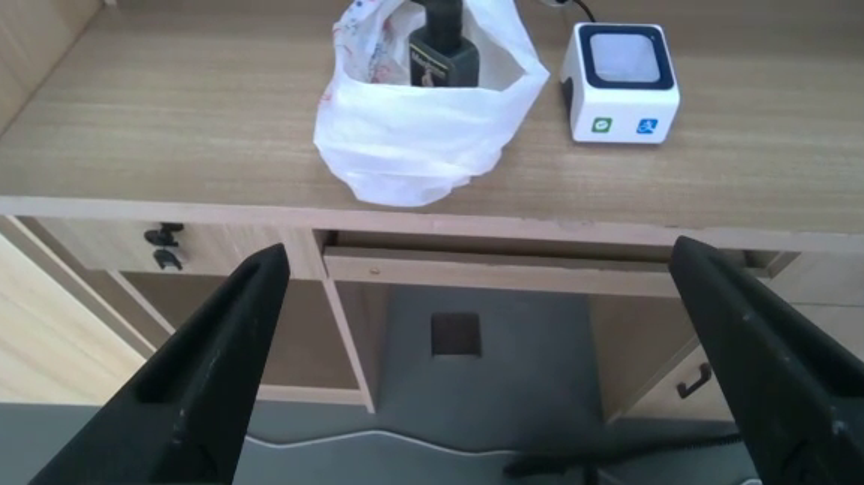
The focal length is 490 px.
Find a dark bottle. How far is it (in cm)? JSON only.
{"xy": [446, 60], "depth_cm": 41.2}
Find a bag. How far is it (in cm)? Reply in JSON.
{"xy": [409, 139], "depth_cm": 38.6}
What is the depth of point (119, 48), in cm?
57.1
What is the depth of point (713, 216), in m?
0.453
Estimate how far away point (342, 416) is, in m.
1.067
